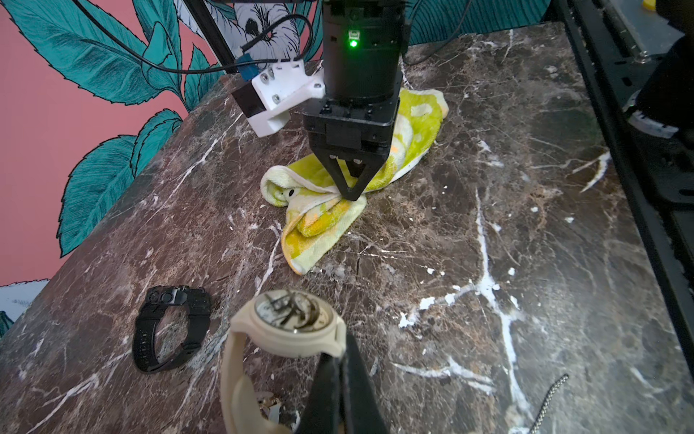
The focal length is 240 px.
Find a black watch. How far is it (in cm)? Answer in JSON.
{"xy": [162, 297], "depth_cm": 23.7}
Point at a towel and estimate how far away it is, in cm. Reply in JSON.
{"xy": [297, 186], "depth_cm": 29.3}
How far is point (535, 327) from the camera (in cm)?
18.6
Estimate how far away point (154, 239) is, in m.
0.364
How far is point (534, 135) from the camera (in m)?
0.278
